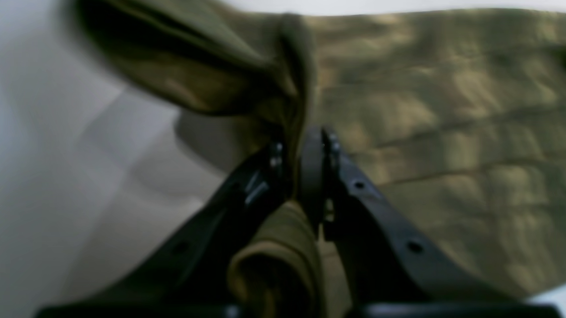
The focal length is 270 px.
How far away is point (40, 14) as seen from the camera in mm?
192

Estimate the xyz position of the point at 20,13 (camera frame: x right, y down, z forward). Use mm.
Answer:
(-178, -99, 191)

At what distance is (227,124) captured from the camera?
0.166m

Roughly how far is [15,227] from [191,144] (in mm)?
106

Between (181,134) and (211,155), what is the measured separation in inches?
1.05

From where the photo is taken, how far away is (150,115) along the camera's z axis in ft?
0.593

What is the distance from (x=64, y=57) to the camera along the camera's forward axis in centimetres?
18.5

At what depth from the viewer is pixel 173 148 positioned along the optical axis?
0.176m

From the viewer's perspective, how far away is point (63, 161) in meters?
0.170

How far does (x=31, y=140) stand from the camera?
171 millimetres

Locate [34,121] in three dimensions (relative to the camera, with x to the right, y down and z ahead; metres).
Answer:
(-0.153, -0.023, 0.174)

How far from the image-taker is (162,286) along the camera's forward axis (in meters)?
0.053

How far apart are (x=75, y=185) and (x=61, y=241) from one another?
0.032 m

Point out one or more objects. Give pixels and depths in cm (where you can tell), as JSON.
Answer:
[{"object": "table", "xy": [53, 151], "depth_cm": 17.1}, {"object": "t-shirt", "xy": [449, 127]}]

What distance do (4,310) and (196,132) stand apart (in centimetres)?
13.8
